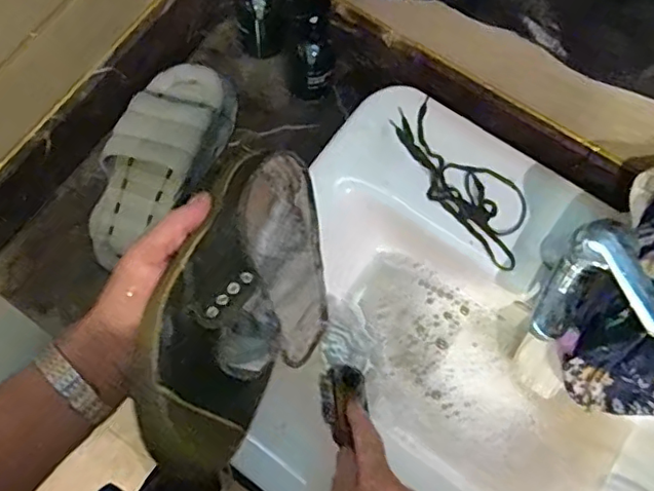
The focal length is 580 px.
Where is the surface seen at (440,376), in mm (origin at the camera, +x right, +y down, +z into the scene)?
(130, 150, 694)

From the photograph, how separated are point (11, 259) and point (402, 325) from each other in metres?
0.519

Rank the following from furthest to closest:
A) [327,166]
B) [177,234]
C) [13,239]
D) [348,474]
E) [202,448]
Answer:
[13,239]
[327,166]
[348,474]
[177,234]
[202,448]

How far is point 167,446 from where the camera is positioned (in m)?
0.380

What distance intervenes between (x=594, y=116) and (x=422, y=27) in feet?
0.738

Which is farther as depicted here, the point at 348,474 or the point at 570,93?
the point at 570,93

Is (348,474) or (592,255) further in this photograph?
(592,255)

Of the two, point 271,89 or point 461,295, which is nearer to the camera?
point 461,295

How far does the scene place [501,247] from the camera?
2.119ft

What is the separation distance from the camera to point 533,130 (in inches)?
28.58

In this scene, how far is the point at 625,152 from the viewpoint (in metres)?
0.663

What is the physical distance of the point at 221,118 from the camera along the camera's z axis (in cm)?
73.7

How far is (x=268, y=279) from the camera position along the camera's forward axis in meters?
0.473

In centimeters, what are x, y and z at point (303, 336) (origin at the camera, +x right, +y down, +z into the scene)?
(-2.0, 7.3, 47.9)

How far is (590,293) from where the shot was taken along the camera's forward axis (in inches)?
21.98

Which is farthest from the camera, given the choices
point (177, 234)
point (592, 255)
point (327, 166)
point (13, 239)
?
point (13, 239)

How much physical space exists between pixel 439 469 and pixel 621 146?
1.341ft

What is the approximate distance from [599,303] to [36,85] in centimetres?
62.8

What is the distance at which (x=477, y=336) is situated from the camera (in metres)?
0.707

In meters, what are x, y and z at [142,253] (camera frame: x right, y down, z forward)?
(-0.136, 0.006, 0.422)

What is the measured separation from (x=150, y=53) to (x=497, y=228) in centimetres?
50.1

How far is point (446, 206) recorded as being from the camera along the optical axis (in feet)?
2.157

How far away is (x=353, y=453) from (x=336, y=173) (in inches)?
11.88
